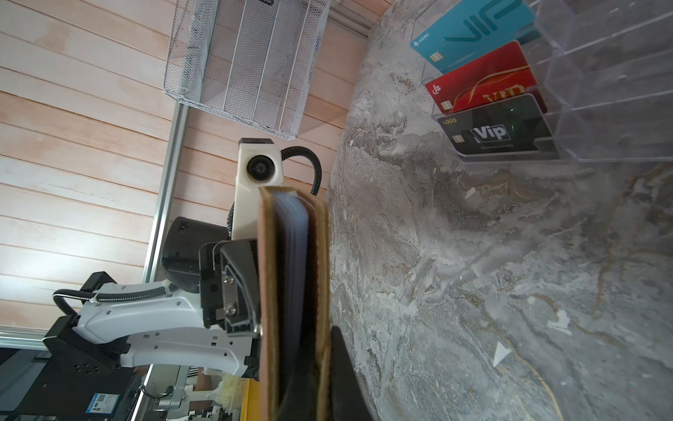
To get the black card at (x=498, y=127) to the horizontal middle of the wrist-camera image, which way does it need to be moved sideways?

left

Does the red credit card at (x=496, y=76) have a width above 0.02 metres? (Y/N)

Y.

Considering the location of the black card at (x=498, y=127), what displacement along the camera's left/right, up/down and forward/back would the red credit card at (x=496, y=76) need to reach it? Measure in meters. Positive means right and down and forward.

[0.015, 0.030, 0.017]

